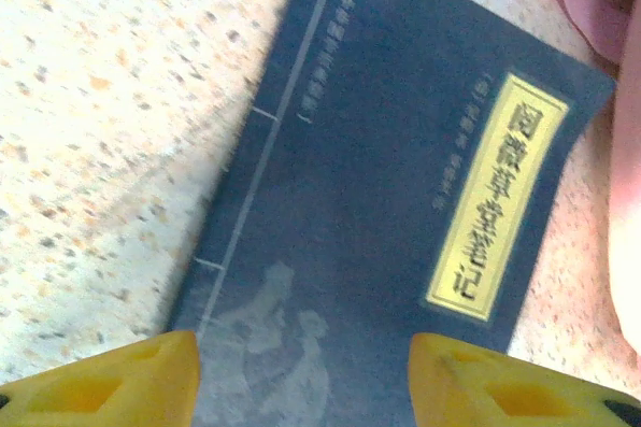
If a divider were set up midway between the faint pale figure drawing and the dark blue book, which compartment would the dark blue book end up in, from the camera's view: right or left? right
If a cursor moved straight across the picture from left to right, would it pass the faint pale figure drawing before the dark blue book? yes
If pixels are streamed from the bottom row upward, does the faint pale figure drawing arrive before the dark blue book? yes
